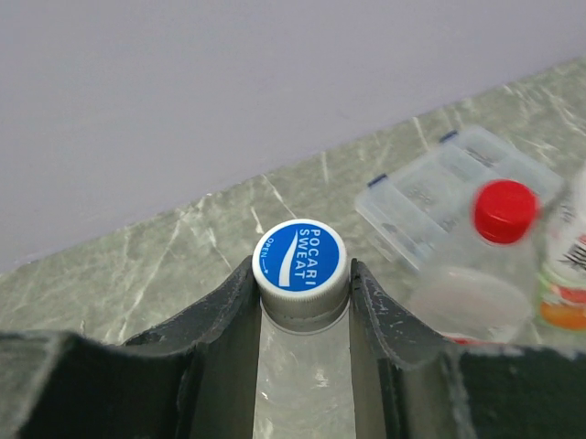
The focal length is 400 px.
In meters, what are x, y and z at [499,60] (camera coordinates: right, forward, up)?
(0.307, 0.560, 0.236)

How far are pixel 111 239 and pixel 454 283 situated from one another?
1.452ft

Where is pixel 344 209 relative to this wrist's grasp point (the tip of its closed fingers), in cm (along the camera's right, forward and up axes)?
(5.9, 34.6, 3.0)

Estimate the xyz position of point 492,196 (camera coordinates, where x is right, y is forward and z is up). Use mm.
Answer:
(103, 196, 12)

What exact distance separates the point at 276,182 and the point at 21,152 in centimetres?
28.4

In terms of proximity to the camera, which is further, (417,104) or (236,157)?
(417,104)

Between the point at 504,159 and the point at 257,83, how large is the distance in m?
0.303

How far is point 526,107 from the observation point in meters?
0.557

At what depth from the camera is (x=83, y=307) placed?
472 mm

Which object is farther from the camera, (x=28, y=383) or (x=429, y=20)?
(x=429, y=20)

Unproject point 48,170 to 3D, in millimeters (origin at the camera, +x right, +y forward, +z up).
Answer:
(-267, 457, 54)

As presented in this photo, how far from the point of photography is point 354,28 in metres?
0.453

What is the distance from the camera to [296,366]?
0.387 metres

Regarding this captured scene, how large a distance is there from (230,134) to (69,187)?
0.638ft

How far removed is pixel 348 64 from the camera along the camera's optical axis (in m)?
0.484

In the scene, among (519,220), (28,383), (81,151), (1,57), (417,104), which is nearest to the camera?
(28,383)

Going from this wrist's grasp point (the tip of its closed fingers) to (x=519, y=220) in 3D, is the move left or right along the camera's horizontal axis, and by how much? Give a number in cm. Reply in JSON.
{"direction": "right", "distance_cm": 10.6}

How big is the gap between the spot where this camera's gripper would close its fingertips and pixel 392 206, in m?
0.308

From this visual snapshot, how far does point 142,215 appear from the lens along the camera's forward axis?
54.0 cm

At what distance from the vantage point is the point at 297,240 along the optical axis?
125 millimetres

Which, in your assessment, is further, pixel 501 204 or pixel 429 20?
pixel 429 20

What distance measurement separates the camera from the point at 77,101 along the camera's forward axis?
41.4 cm

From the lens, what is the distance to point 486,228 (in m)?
0.195

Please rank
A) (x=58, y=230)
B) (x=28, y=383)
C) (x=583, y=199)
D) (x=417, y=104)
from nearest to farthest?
(x=28, y=383) → (x=583, y=199) → (x=58, y=230) → (x=417, y=104)

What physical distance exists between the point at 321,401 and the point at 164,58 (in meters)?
0.369

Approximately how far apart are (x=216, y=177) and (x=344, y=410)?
32.9 cm

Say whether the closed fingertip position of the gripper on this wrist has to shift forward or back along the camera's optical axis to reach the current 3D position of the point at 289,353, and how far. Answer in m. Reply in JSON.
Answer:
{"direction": "forward", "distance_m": 0.247}
